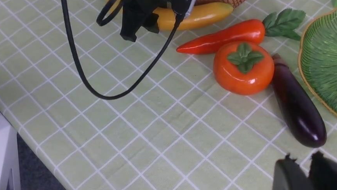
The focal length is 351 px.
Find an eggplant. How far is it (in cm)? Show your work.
Pixel: (296, 105)
Edges: (274, 65), (318, 147)
Size in the image = sqrt((318 - 274)^2 + (147 - 65)^2) = 93 px
Actual size: about 13.7 cm
Depth = focal length * actual size / size in the image = 351 * 13.7 / 93 = 51.7 cm
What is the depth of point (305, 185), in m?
0.092
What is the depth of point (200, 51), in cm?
57.9
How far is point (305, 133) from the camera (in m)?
0.463
